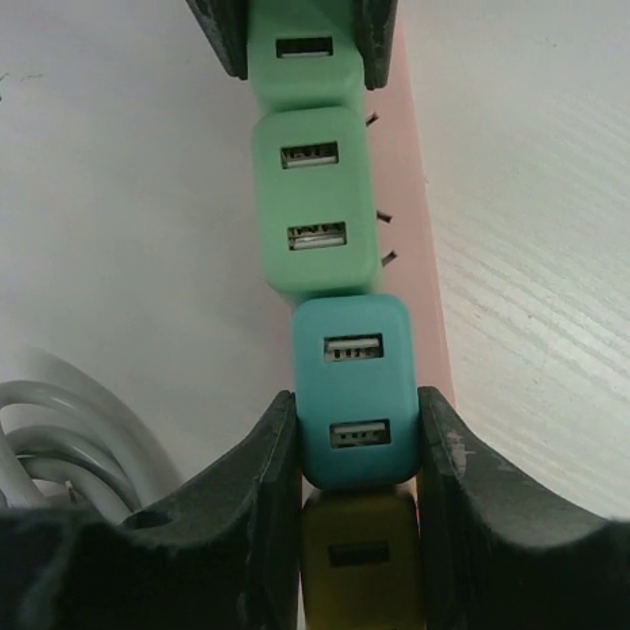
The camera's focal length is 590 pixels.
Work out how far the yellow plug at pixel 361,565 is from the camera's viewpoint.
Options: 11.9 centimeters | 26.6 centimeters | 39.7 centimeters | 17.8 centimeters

11.9 centimeters

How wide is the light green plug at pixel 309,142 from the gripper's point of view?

2.4 centimeters

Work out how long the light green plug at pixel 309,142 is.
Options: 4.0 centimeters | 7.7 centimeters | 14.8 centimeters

4.0 centimeters

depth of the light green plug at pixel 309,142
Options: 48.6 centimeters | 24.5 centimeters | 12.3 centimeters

12.3 centimeters

